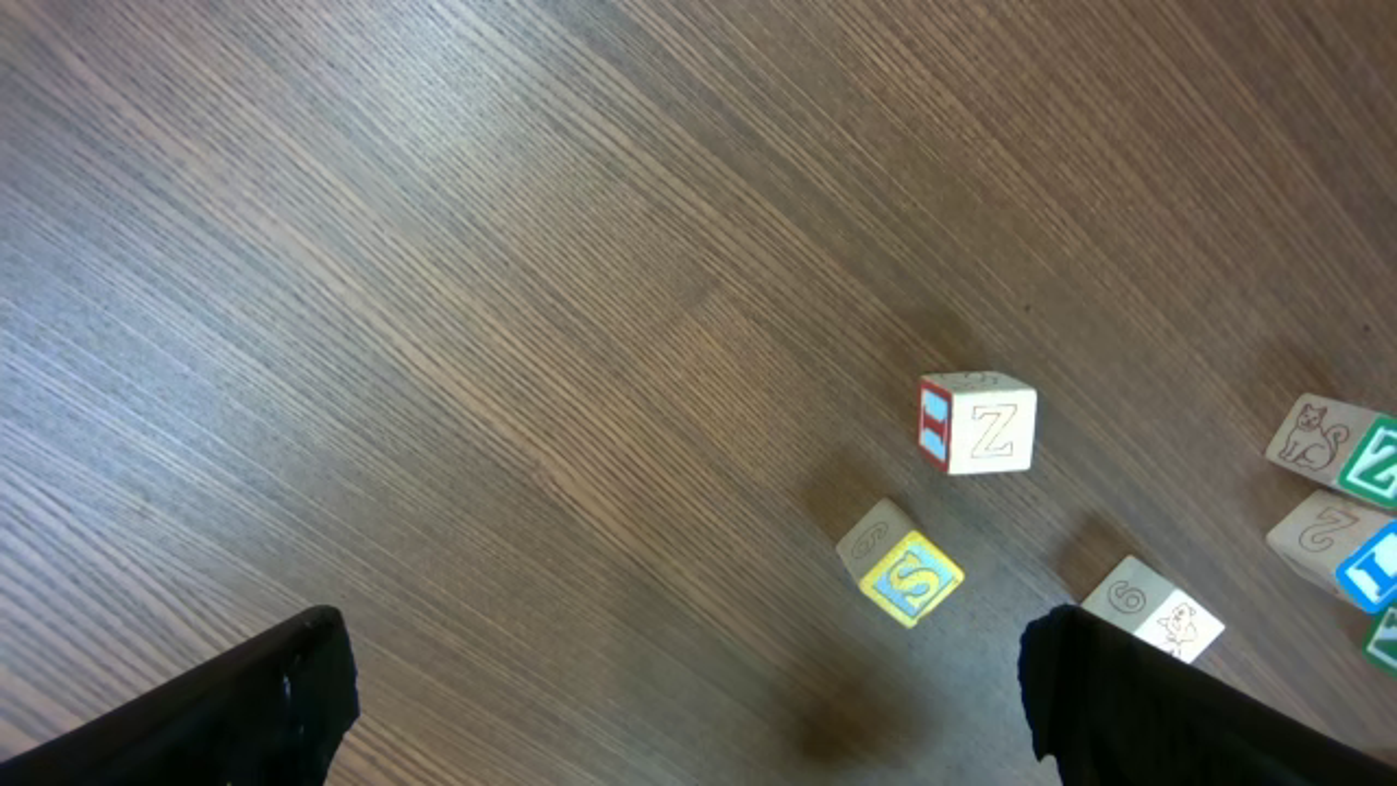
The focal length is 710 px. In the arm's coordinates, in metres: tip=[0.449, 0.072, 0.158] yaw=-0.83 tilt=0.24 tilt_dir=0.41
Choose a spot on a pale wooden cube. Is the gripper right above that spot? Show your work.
Pale wooden cube: at (1138, 601)
Going straight down, the gripper lands at: (662, 382)
Gap right in the image ≈ 0.186 m
Gap up in the image ≈ -0.084 m
Image right, in the arm's axes = (cos(yaw), sin(yaw)) = (cos(-0.83), sin(-0.83)) = (0.675, -0.738)
Image up, in the arm's axes = (-sin(yaw), cos(yaw)) = (0.738, 0.675)
Move = gap right * image right + gap up * image up = 0.186 * (0.675, -0.738) + (-0.084) * (0.738, 0.675) = (0.064, -0.194) m
New position = tip + move = (0.449, 0.072) + (0.064, -0.194) = (0.513, -0.122) m
Length of the move = sqrt(0.064^2 + (-0.194)^2) = 0.204 m
Lined up (within 0.02 m)? 0.204 >= 0.02, so no
